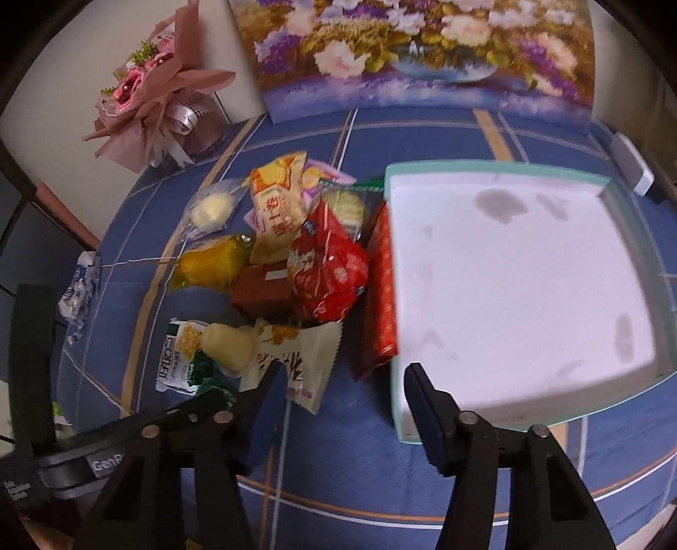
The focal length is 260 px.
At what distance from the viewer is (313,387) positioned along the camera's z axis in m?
0.159

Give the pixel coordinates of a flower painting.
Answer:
(422, 55)

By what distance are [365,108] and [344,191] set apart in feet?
0.845

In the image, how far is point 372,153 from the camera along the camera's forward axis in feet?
0.941

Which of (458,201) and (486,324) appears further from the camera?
(458,201)

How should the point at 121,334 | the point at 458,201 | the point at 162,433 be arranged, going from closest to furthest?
the point at 162,433, the point at 458,201, the point at 121,334

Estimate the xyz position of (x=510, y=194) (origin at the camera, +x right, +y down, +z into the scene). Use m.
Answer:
(0.173, -0.106, 0.212)

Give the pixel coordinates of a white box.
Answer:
(632, 169)

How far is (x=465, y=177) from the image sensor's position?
221 mm

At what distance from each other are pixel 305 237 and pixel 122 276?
0.393 m

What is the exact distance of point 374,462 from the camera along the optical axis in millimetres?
153

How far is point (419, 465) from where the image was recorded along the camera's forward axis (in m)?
0.145

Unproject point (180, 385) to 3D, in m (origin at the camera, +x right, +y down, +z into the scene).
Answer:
(-0.144, 0.077, 0.189)

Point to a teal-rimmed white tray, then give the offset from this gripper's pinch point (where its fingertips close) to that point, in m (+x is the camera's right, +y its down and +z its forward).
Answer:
(499, 271), offset (0.127, -0.058, 0.056)

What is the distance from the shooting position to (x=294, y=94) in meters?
0.341

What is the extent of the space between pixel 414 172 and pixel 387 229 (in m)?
0.104

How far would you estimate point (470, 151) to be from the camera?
10.04 inches

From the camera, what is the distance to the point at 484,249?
0.196 meters

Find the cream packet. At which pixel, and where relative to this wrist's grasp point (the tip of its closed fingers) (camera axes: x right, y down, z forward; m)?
[296,360], offset (-0.032, 0.005, 0.039)

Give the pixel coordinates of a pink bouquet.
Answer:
(157, 102)

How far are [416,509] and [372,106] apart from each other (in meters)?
0.509
